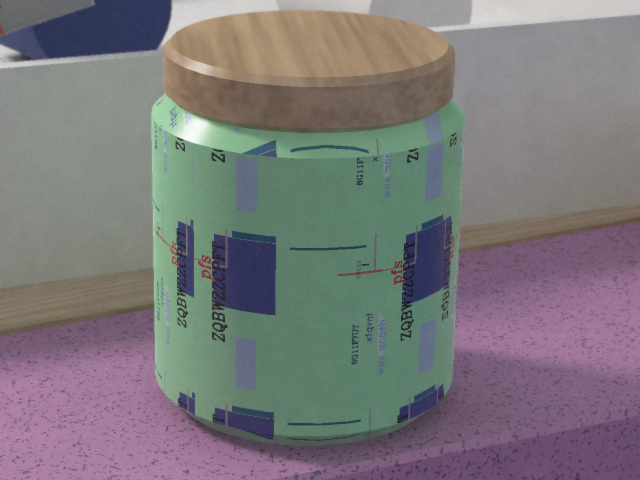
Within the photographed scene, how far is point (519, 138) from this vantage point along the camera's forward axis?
2.100 feet

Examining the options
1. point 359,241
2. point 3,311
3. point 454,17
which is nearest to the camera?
point 359,241

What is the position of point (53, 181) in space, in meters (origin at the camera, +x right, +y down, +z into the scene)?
(-0.088, -0.019, 0.573)

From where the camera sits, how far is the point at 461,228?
641mm

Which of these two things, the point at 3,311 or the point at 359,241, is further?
the point at 3,311

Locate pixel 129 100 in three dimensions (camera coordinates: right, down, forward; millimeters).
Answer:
(-63, -46, 574)

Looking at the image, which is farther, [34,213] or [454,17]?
[454,17]

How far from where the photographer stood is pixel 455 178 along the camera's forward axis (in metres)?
0.47

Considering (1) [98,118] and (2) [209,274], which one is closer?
(2) [209,274]

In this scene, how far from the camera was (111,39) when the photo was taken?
760 mm

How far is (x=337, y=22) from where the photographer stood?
499 mm

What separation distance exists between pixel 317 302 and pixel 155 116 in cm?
6.9

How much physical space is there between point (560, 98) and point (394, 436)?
7.92 inches

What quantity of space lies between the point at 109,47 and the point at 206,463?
1.090ft

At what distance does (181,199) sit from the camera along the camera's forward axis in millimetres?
464

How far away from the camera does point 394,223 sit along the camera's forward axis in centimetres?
45.7

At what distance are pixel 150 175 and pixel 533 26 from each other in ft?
0.49

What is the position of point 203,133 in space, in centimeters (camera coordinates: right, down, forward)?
(-3.1, -2.8, 45.5)

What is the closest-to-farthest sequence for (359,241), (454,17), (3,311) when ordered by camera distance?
(359,241) → (3,311) → (454,17)

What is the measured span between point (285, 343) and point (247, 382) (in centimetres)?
1.6

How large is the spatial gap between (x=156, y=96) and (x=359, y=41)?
0.12 m

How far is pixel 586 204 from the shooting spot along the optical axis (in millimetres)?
662

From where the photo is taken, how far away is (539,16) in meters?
0.94
